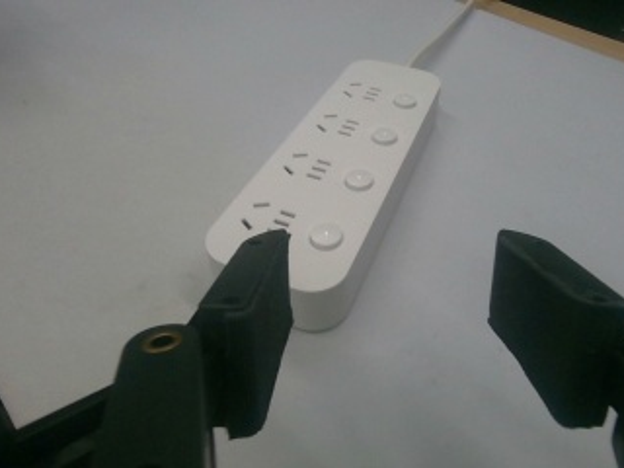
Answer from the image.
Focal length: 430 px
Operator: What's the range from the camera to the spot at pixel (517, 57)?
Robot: Close to 377 mm.
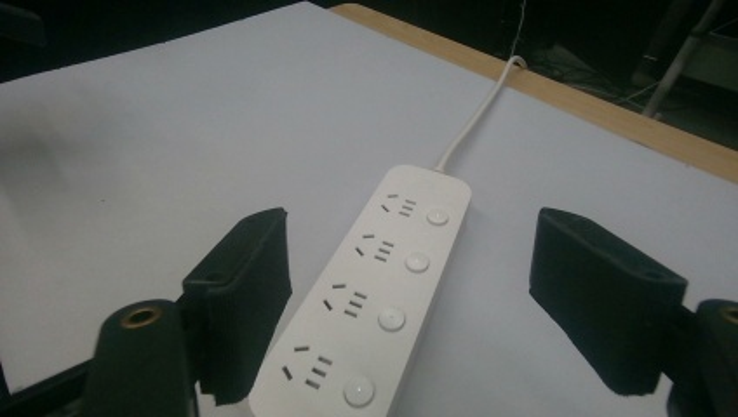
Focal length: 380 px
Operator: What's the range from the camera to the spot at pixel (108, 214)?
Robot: Close to 303 mm.
